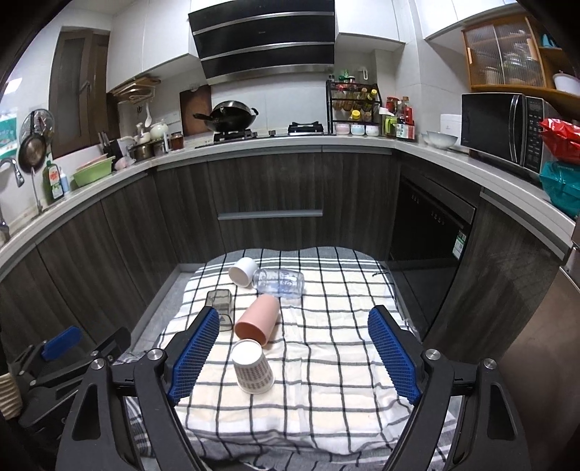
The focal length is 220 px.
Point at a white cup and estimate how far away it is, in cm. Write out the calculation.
Position in the image: (243, 272)
Edge pixels: (233, 283), (255, 261)
Span in the image = √((255 − 233)² + (283 − 261)²) = 31 px
Actual span ≈ 8.6 cm
Distance from the camera = focal length × actual span ÷ span in the image = 220 × 8.6 ÷ 31 = 61.0 cm
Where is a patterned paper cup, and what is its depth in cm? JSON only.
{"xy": [252, 366], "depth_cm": 30.7}
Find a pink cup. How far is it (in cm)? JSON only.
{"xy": [258, 319], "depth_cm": 42.0}
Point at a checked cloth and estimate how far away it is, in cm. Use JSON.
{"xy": [326, 348], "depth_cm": 42.3}
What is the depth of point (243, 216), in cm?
122.0
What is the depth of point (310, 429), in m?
0.275
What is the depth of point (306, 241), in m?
1.282
